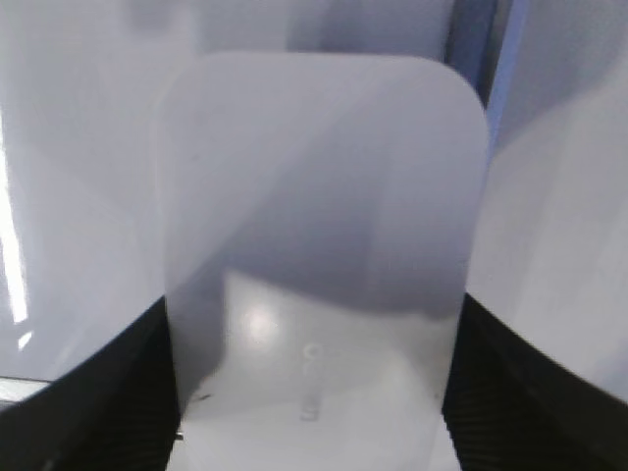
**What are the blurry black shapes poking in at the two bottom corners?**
Probably gripper fingers

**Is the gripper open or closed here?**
It is open, with its two sides spread well apart.

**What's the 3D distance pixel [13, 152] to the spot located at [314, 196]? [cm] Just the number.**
10.9

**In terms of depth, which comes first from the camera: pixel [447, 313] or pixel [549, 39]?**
pixel [447, 313]

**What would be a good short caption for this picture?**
Blurry close-up of a pale, rounded object

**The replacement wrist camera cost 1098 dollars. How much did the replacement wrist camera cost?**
It cost 1098 dollars.

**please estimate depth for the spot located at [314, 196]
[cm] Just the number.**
9.5

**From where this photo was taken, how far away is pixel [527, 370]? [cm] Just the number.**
8.2

